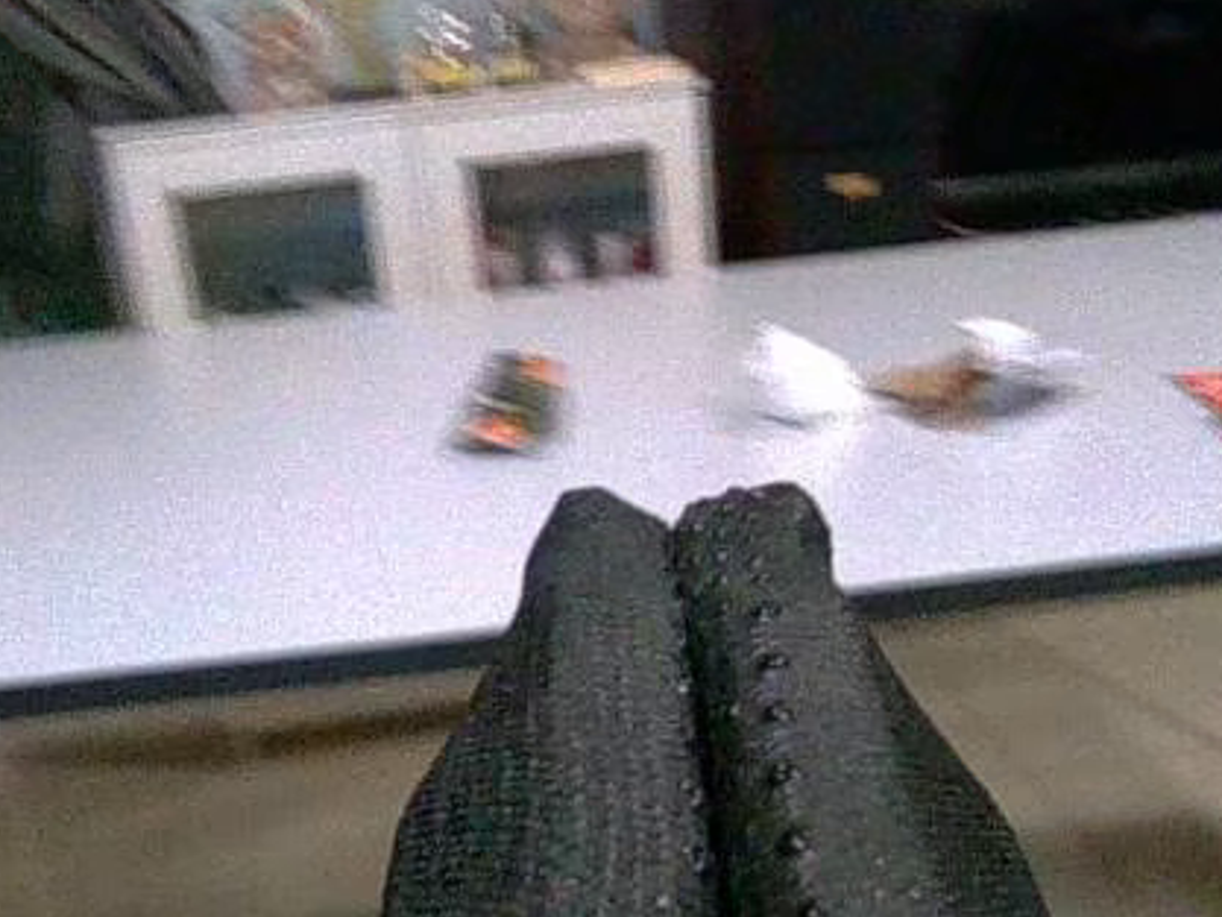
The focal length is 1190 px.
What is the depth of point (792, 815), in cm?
6.2
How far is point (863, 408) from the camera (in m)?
0.661
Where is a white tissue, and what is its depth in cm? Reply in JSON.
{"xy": [804, 382], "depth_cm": 65.6}
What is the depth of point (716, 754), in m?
0.069
